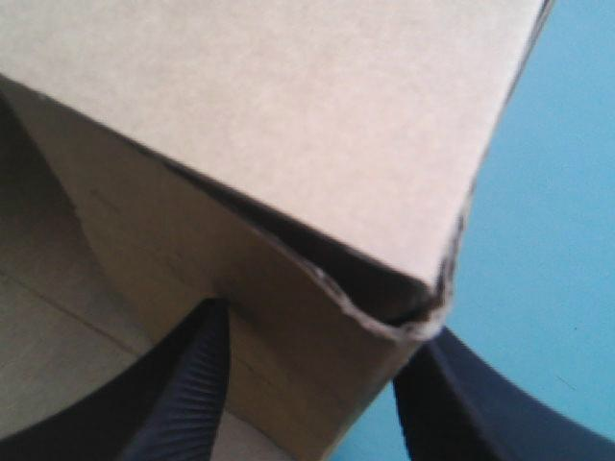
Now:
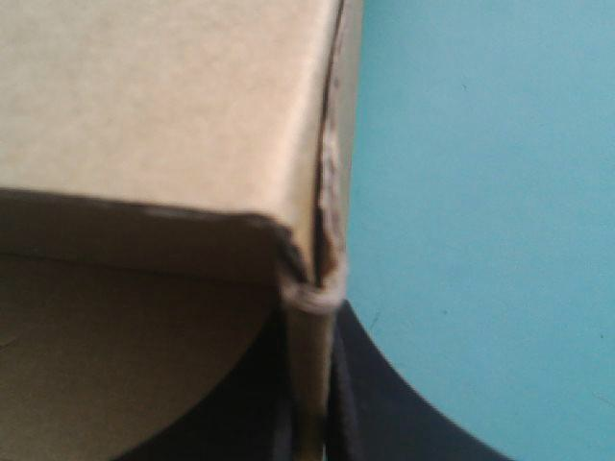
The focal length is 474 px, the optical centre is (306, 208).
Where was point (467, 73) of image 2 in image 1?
hidden
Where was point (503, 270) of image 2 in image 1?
[496, 257]
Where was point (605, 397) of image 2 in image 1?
[567, 384]
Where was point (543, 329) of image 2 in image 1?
[522, 316]
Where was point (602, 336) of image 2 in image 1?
[575, 331]
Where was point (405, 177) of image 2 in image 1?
hidden
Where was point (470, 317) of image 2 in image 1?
[458, 293]
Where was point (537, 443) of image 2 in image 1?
hidden
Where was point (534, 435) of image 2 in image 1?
hidden
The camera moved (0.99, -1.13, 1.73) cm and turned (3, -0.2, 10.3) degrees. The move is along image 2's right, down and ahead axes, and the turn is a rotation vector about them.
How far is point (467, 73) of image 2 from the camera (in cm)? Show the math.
Match in image 1: hidden, so can't triangulate
Estimated depth ≈ 35.0 cm
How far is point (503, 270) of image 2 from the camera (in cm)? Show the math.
Match in image 1: (496, 257)
Lens distortion: small
Without the rotation = (496, 257) rotated by (-3, 0.2, -10.3) degrees = (507, 247)
Disparity in y = 247 - 270 = -23 px
Pixels from centre = 247 - 208 = 39 px
Depth = (focal length * move down - pixels from centre * move ahead) / disparity = (474 * (-1.13) - 39 * 1.73) / (-23) = (-535.62 - 67.47) / (-23) = -603.09 / (-23) = 26.2 cm
